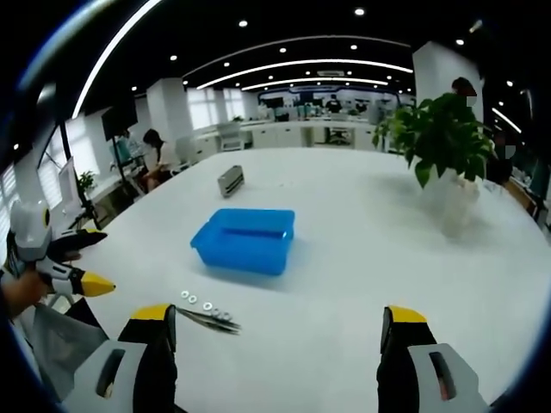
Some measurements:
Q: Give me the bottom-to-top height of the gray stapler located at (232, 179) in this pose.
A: About 6.6 cm.
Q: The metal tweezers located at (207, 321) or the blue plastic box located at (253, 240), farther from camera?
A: The blue plastic box.
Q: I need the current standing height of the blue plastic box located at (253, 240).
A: About 5.3 cm.
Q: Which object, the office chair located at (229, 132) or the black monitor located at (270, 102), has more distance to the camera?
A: The black monitor.
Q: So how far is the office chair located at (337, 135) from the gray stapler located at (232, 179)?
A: About 495.1 cm.
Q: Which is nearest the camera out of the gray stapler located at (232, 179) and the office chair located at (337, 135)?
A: The gray stapler.
